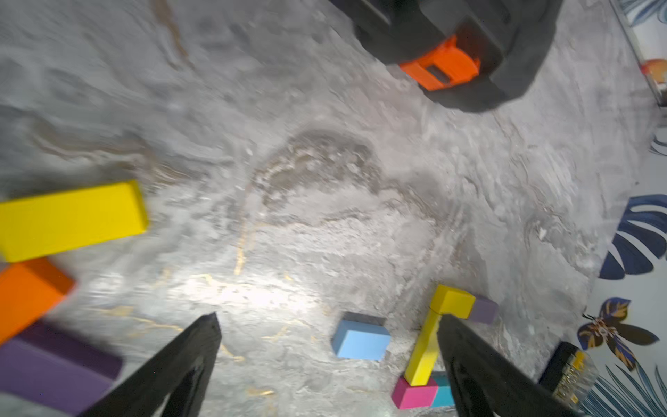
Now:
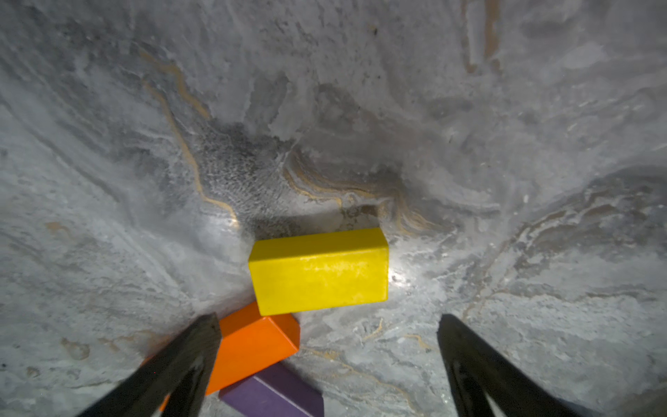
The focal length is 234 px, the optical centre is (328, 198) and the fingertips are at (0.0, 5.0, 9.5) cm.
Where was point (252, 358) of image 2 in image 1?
[7, 315]
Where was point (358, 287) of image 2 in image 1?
[111, 223]
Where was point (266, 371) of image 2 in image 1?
[36, 336]
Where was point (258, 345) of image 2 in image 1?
[12, 298]
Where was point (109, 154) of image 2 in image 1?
out of view
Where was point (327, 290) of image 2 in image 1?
[79, 228]
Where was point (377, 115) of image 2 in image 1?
[108, 93]
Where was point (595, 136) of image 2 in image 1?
[277, 110]
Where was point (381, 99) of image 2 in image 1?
[108, 82]
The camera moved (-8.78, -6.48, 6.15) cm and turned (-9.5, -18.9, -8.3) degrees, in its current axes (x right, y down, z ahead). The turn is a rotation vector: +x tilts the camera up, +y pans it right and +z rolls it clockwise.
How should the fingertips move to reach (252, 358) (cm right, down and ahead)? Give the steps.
In image 1: (7, 315)
Lens distortion: small
Without the rotation = (7, 315) rotated by (9.5, 18.9, 8.3) degrees = (165, 217)
Shift in y = 217 - 358 = -141 px
Pixels from centre = 217 - 198 = 19 px
Depth = (focal length * move down - pixels from centre * move ahead) / shift = (234 * (-6.48) - 19 * 6.15) / (-141) = (-1516.32 - 116.85) / (-141) = -1633.17 / (-141) = 11.6 cm
Right of the camera: about -3.8 cm
Down from the camera: about 7.5 cm
Offset = (right, down, depth) - fingertips = (-3.8, 7.5, 11.6) - (0.0, 5.0, 9.5) = (-3.8, 2.5, 2.1) cm
Is that point where the fingertips would close? no
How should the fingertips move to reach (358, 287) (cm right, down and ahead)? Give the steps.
In image 1: (111, 223)
Lens distortion: small
Without the rotation = (111, 223) rotated by (9.5, 18.9, 8.3) degrees = (225, 162)
Shift in x = 225 - 358 = -133 px
Pixels from centre = 225 - 328 = -103 px
Depth = (focal length * move right - pixels from centre * move ahead) / shift = (234 * (-8.78) - (-103) * 6.15) / (-133) = (-2054.52 - (-633.45)) / (-133) = -1421.07 / (-133) = 10.7 cm
Right of the camera: about 1.4 cm
Down from the camera: about 3.8 cm
Offset = (right, down, depth) - fingertips = (1.4, 3.8, 10.7) - (0.0, 5.0, 9.5) = (1.4, -1.2, 1.2) cm
Is that point where the fingertips would close? no
